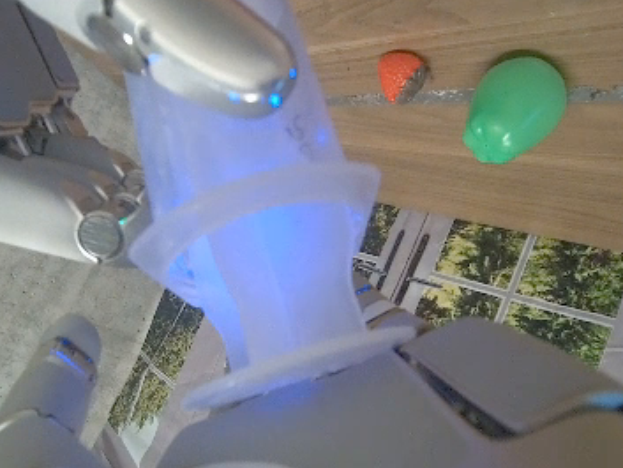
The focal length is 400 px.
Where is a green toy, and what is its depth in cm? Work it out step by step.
Location: (519, 99)
Edge pixels: (482, 79), (540, 138)
Span in pixels = √((540 - 482)² + (138 - 79)²) = 83 px
Physical span ≈ 6.4 cm
Depth = focal length × physical span / span in pixels = 400 × 6.4 / 83 = 30.8 cm
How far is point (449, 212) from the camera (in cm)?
63.3
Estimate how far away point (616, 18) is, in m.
0.266
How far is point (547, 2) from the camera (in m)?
0.279
